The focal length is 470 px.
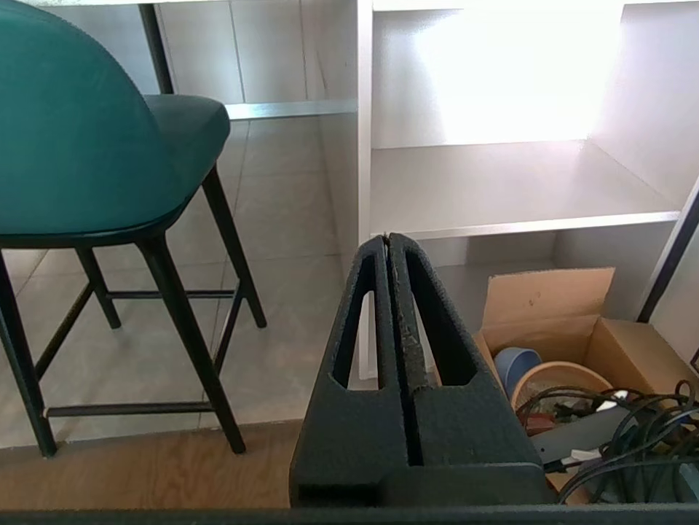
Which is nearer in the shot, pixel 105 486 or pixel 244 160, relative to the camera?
pixel 105 486

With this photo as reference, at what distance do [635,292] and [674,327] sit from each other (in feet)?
0.33

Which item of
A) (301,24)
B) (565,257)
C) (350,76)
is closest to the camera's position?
(350,76)

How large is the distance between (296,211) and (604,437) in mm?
1276

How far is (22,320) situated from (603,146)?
1572mm

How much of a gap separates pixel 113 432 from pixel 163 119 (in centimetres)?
69.8

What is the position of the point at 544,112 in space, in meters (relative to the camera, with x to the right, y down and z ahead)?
(0.434, -0.332, 1.037)

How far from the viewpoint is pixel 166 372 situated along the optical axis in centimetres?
117.1

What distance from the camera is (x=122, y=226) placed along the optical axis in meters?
0.65

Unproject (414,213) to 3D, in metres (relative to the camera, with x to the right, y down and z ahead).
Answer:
(0.116, -0.086, 0.825)

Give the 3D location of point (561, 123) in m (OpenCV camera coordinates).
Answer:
(0.481, -0.313, 1.054)

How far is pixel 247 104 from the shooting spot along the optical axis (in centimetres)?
246.4

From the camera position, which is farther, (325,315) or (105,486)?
(325,315)

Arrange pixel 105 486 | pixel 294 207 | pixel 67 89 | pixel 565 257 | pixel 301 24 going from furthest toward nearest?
pixel 301 24
pixel 294 207
pixel 565 257
pixel 105 486
pixel 67 89

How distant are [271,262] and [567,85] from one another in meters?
0.97

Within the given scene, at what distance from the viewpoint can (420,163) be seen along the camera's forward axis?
38.92 inches

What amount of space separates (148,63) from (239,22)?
47.9 cm

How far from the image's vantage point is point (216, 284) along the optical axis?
1.45m

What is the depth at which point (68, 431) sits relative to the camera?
3.422ft

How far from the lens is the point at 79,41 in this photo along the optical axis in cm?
48.7

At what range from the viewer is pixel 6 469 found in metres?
0.97

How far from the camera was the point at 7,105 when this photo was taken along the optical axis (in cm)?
50.8

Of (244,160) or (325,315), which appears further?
(244,160)
